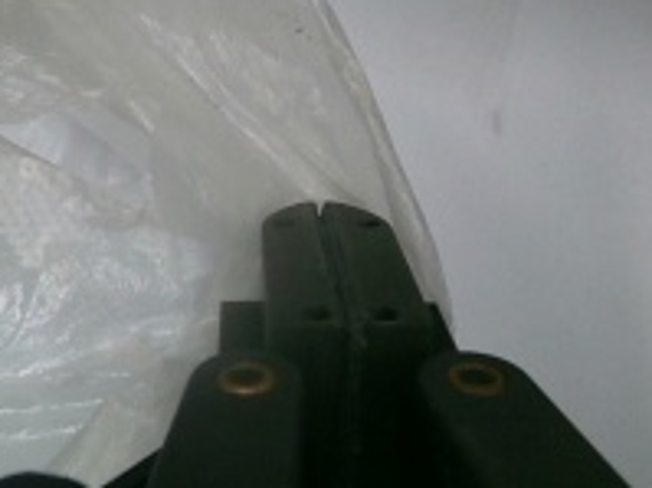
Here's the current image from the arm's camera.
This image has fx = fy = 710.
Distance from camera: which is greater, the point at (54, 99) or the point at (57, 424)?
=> point at (54, 99)
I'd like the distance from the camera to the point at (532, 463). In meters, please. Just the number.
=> 0.061
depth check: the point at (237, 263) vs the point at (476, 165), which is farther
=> point at (476, 165)
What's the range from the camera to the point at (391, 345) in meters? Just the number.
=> 0.077
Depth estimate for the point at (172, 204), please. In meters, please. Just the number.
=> 0.101
